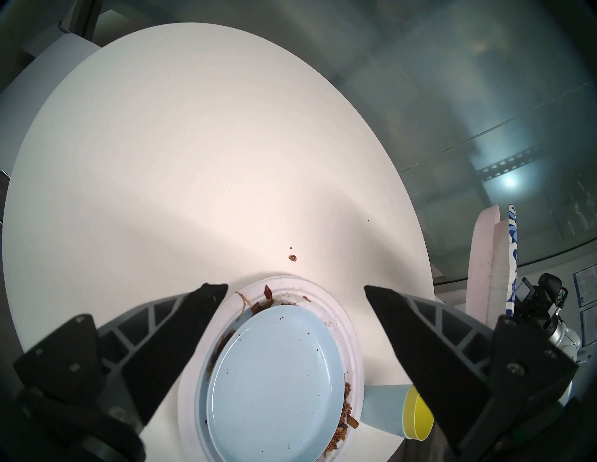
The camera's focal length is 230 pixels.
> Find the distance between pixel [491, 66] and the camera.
approx. 53 centimeters
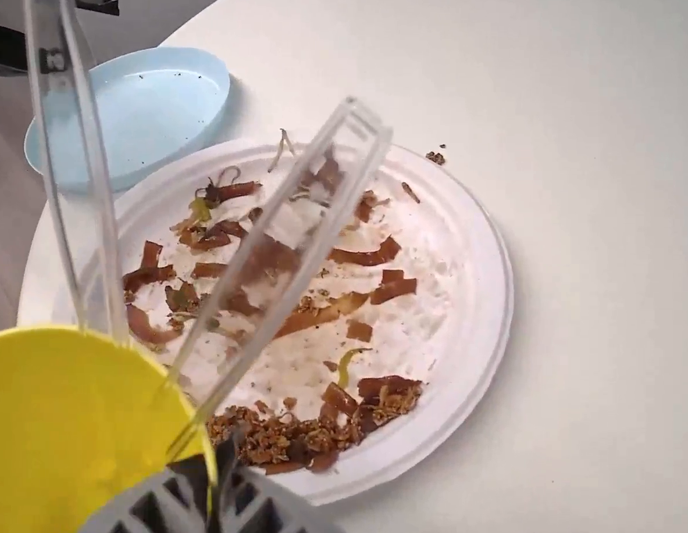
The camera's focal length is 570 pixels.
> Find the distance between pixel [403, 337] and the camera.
approx. 31 centimeters
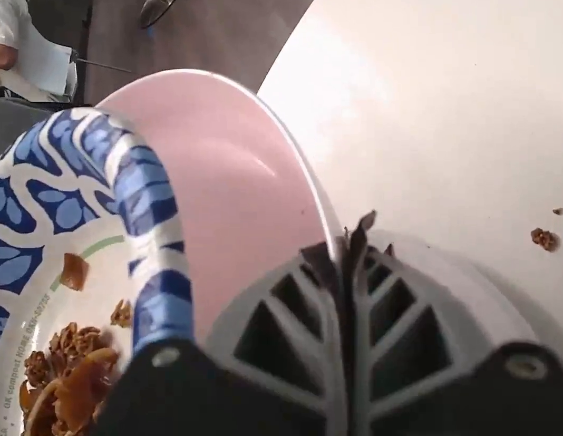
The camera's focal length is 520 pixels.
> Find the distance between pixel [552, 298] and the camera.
approx. 22 centimeters
